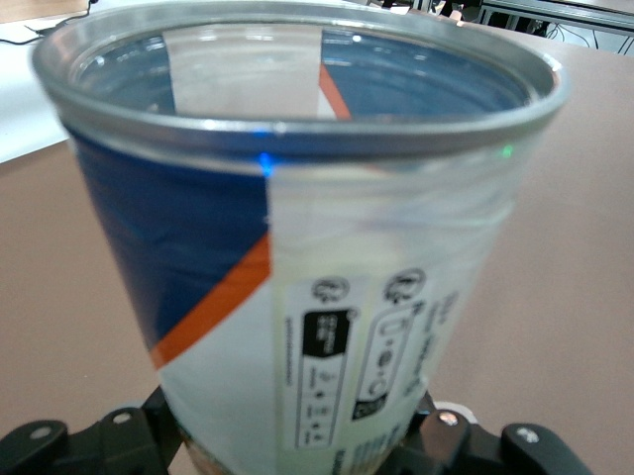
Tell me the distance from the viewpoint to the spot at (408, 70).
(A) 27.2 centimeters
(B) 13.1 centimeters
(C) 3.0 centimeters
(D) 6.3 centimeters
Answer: B
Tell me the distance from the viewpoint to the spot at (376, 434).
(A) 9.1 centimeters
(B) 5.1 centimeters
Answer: A
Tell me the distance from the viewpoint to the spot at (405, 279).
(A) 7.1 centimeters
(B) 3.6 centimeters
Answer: A
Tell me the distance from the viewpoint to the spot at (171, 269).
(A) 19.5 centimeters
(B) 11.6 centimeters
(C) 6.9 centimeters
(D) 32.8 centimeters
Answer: C
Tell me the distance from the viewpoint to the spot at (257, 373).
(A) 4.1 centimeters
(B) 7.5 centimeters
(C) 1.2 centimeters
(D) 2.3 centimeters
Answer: B
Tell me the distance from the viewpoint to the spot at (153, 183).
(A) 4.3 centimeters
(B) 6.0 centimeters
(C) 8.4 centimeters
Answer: B
